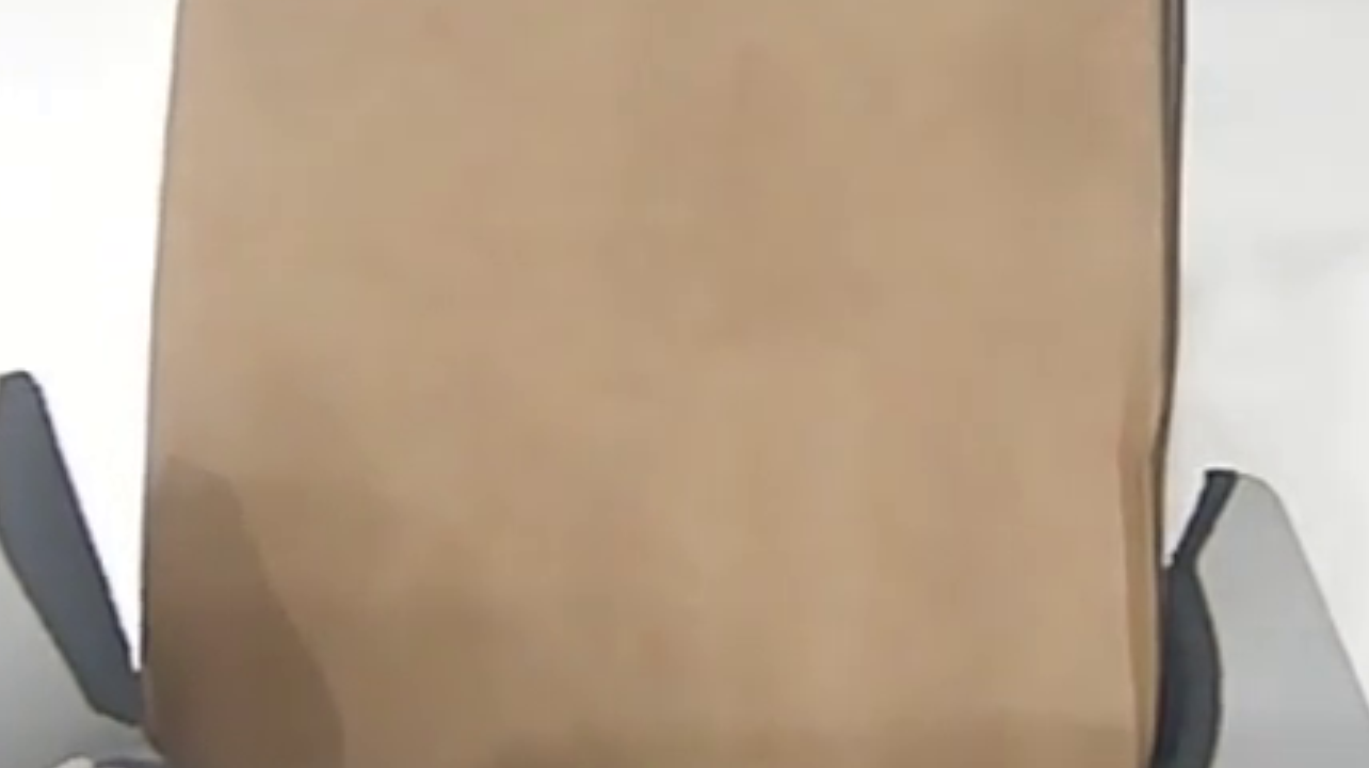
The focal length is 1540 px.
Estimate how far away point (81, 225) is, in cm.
23.7
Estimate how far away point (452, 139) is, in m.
0.118
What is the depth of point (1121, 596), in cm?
10.3
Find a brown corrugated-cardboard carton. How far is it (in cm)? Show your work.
Position in the image: (676, 222)
Opposite edges: (161, 254), (1172, 279)
Size in pixels = √((1172 - 161)² + (279 - 254)²) = 1011 px
Real size ≈ 7.8 cm
Distance = focal length × real size / size in pixels = 1540 × 7.8 / 1011 = 11.9 cm
